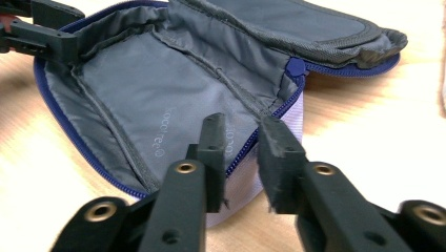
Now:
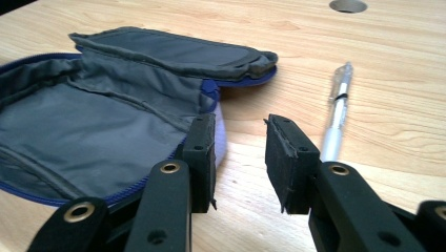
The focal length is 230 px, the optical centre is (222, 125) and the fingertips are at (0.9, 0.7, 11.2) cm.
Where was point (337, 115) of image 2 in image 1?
out of view
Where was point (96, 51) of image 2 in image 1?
[181, 2]
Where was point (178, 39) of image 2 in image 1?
out of view
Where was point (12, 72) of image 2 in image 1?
[107, 18]
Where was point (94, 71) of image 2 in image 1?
[176, 24]
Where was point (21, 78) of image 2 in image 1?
[114, 24]
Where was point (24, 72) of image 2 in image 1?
[117, 19]
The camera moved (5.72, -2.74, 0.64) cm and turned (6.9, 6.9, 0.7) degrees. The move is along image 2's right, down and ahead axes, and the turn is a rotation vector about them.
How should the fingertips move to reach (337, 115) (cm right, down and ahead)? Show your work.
Same point in image 1: out of view, so can't triangulate
Estimated depth ≈ 17.8 cm
Right of the camera = (x - centre x) × depth / focal length = (337 - 222) × 17.8 / 230 = 8.9 cm
Down from the camera = (y - centre y) × depth / focal length = (115 - 125) × 17.8 / 230 = -0.8 cm
From the fingertips = (right, down, depth) - fingertips = (8.9, -0.8, 17.8) - (0.9, 0.7, 11.2) = (8.0, -1.5, 6.6) cm
Is that point where the fingertips would close? no
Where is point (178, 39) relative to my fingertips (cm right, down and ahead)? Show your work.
Same point in image 1: out of view, so can't triangulate
Estimated depth ≈ 26.7 cm
Right of the camera = (x - centre x) × depth / focal length = (178 - 222) × 26.7 / 230 = -5.1 cm
Down from the camera = (y - centre y) × depth / focal length = (39 - 125) × 26.7 / 230 = -10.0 cm
From the fingertips = (right, down, depth) - fingertips = (-5.1, -10.0, 26.7) - (0.9, 0.7, 11.2) = (-6.0, -10.7, 15.5) cm
Is that point where the fingertips would close? no
